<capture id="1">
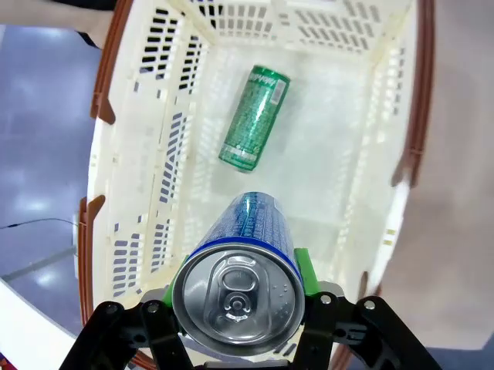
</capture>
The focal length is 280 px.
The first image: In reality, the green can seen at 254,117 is 49 mm wide.
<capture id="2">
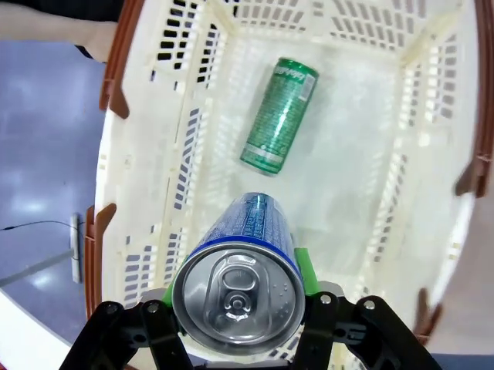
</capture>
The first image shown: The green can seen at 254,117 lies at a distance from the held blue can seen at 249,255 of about 247 mm.
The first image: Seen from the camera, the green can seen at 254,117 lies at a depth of 328 mm.
